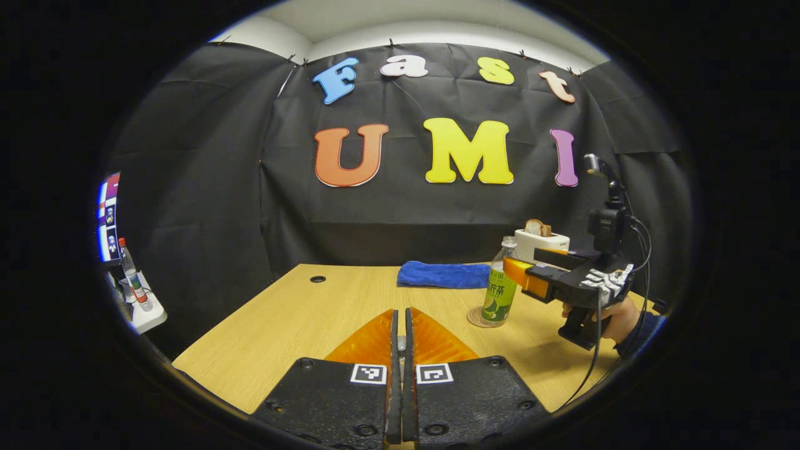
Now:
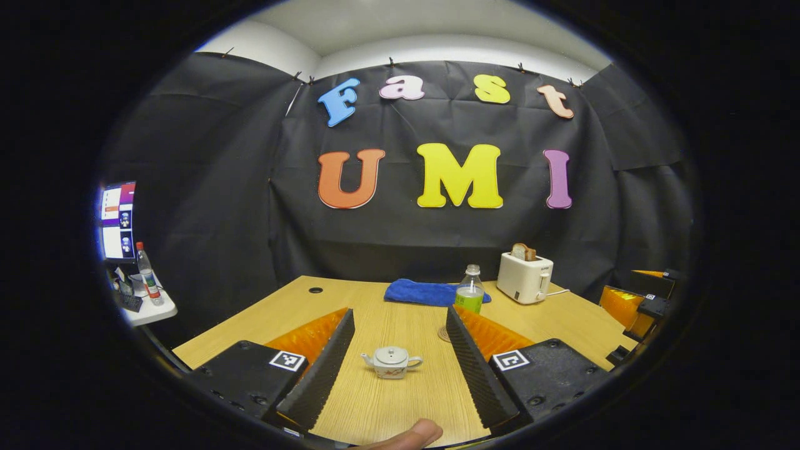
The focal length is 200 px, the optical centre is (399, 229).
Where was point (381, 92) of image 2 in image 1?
[382, 70]
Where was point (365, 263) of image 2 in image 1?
[371, 246]
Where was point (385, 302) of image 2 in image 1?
[399, 288]
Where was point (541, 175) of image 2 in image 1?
[548, 153]
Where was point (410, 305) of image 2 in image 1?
[427, 289]
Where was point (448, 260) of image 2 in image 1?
[459, 239]
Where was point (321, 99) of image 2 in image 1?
[316, 78]
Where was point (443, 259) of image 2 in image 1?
[453, 237]
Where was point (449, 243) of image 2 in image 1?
[460, 221]
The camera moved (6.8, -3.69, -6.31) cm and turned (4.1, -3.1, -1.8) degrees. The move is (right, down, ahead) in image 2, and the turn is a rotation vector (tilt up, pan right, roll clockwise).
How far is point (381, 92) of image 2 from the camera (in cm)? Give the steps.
Same point in image 1: (382, 70)
Lens distortion: too large to triangulate
Depth: about 78.4 cm
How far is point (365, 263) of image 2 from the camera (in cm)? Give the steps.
Same point in image 1: (371, 246)
Lens distortion: small
Corrected for the turn = (371, 246) rotated by (-4.1, 3.1, 1.8) degrees = (381, 260)
Disparity in x = 381 - 365 = 16 px
Pixels from centre = 381 - 399 = -18 px
Depth = (focal length * move right - pixels from centre * move ahead) / disparity = (200 * 6.8 - (-18) * (-6.31)) / 16 = (1360 - 113.58) / 16 = 1246.42 / 16 = 77.9 cm
